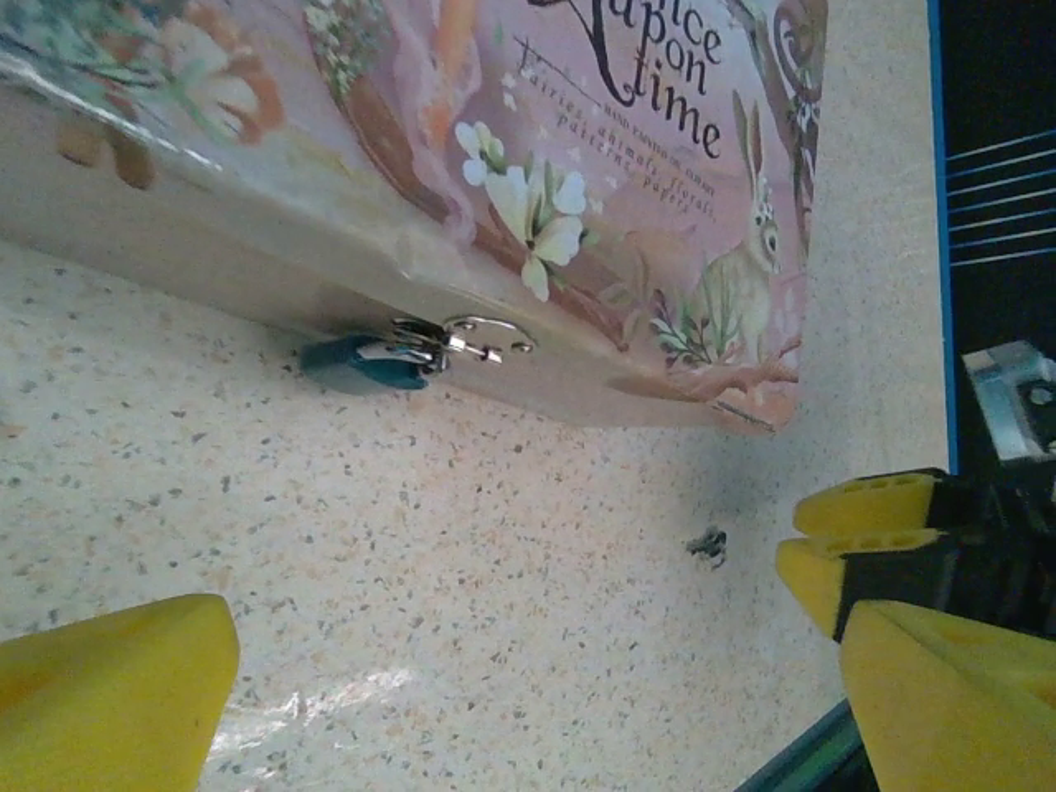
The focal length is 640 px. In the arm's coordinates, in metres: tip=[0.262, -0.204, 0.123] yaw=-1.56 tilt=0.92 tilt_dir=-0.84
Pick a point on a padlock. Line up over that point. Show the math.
Padlock: pixel (372, 362)
Where the gripper would land: (249, 545)
Offset right in the image ≈ 0.013 m
Offset up in the image ≈ 0.047 m
Image right, in the arm's axes = (cos(yaw), sin(yaw)) = (cos(-1.56), sin(-1.56)) = (0.011, -1.000)
Image up, in the arm's axes = (-sin(yaw), cos(yaw)) = (1.000, 0.011)
Move = offset right · image right + offset up · image up = 0.013 · (0.011, -1.000) + 0.047 · (1.000, 0.011) = (0.047, -0.012) m
Target = tip + move = (0.262, -0.204) + (0.047, -0.012) = (0.309, -0.216) m
Length of the move = √(0.047² + (-0.012)²) = 0.049 m
Lined up to begin with (within 0.02 m)? 0.049 ≥ 0.02, so no
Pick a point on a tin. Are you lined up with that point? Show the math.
Tin: pixel (660, 198)
Where the gripper would land: (249, 545)
Offset right in the image ≈ 0.067 m
Offset up in the image ≈ 0.089 m
Image right, in the arm's axes = (cos(yaw), sin(yaw)) = (cos(-1.56), sin(-1.56)) = (0.011, -1.000)
Image up, in the arm's axes = (-sin(yaw), cos(yaw)) = (1.000, 0.011)
Move = offset right · image right + offset up · image up = 0.067 · (0.011, -1.000) + 0.089 · (1.000, 0.011) = (0.090, -0.066) m
Target = tip + move = (0.262, -0.204) + (0.090, -0.066) = (0.352, -0.270) m
Length of the move = √(0.090² + (-0.066)²) = 0.112 m
Lined up (within 0.02 m)? 0.112 ≥ 0.02, so no
